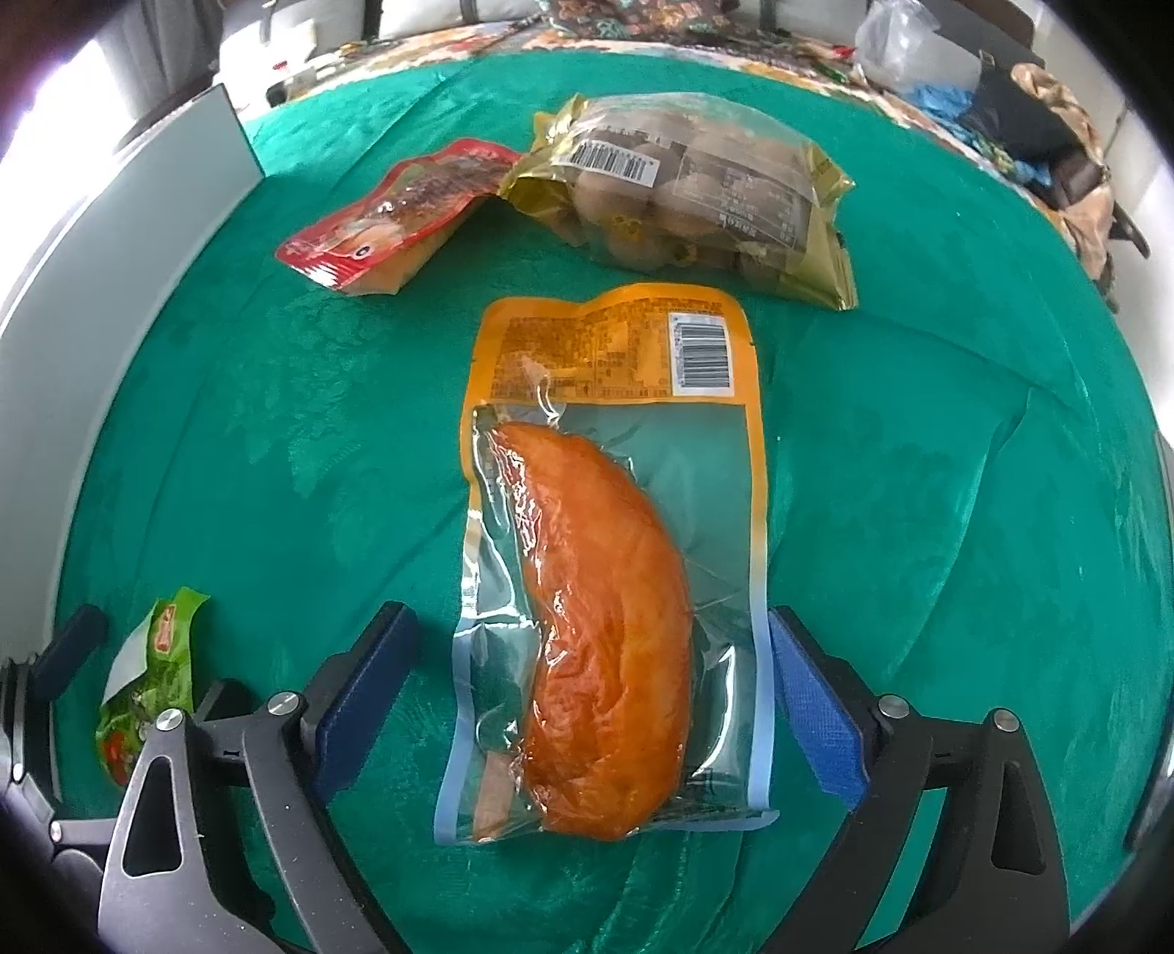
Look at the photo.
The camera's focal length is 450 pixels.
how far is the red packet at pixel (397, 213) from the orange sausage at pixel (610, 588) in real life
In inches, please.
5.7 inches.
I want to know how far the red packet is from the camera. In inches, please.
5.2 inches.
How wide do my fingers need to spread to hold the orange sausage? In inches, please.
1.3 inches.
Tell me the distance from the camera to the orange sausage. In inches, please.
3.8 inches.
